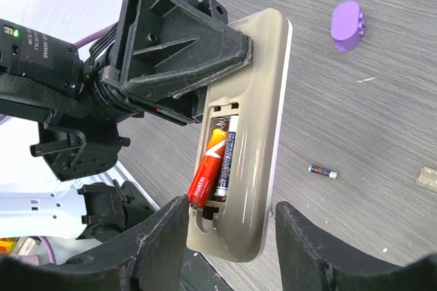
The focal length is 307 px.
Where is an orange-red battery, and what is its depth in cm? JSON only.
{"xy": [206, 178], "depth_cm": 15.5}
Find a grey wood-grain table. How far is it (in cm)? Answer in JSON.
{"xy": [396, 106], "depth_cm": 41.6}
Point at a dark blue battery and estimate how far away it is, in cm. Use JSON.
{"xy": [225, 166], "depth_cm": 15.6}
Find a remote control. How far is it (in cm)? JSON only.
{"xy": [247, 141], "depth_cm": 15.1}
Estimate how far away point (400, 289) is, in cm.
4.2
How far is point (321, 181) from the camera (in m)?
0.444
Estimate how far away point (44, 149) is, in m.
0.283
